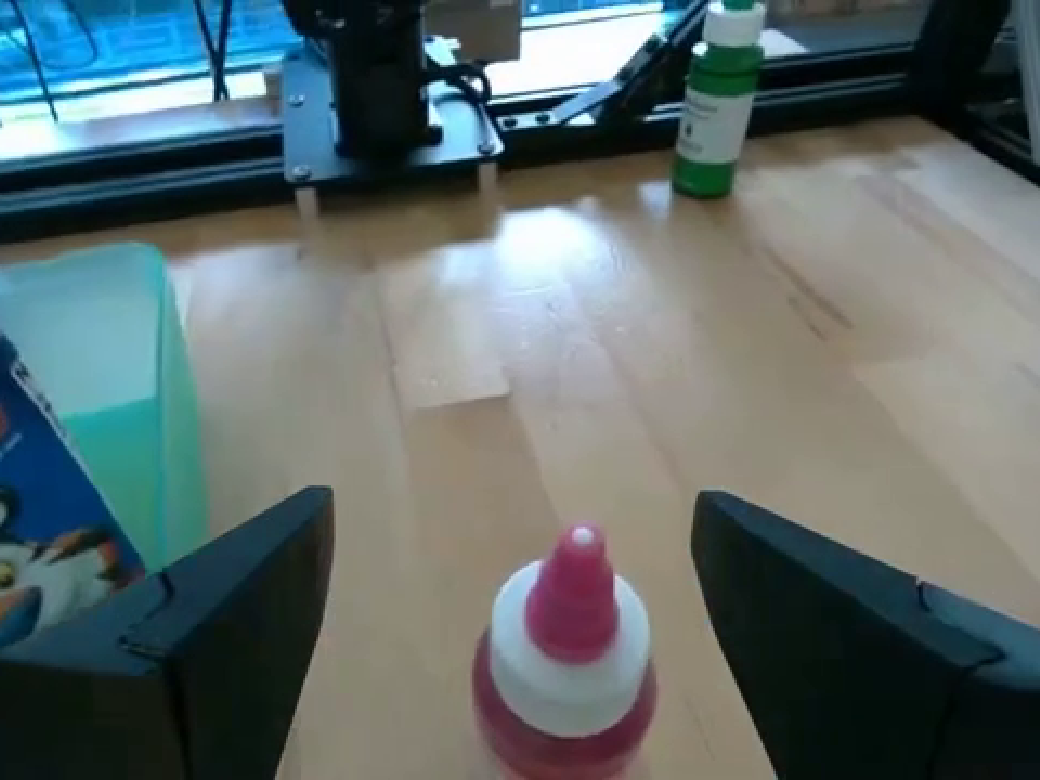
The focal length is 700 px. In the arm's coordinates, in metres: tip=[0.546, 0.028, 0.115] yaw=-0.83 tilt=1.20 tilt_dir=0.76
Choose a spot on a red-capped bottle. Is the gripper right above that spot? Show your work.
Red-capped bottle: pixel (562, 659)
Where the gripper would land: (511, 587)
Offset right in the image ≈ 0.007 m
Offset up in the image ≈ -0.013 m
Image right, in the arm's axes = (cos(yaw), sin(yaw)) = (cos(-0.83), sin(-0.83)) = (0.675, -0.738)
Image up, in the arm's axes = (-sin(yaw), cos(yaw)) = (0.738, 0.675)
Move = offset right × image right + offset up × image up = 0.007 × (0.675, -0.738) + (-0.013) × (0.738, 0.675) = (-0.005, -0.014) m
Target = tip + move = (0.546, 0.028) + (-0.005, -0.014) = (0.541, 0.014) m
Length of the move = √((-0.005)² + (-0.014)²) = 0.015 m
Lined up (within 0.02 m)? 0.015 < 0.02, so yes
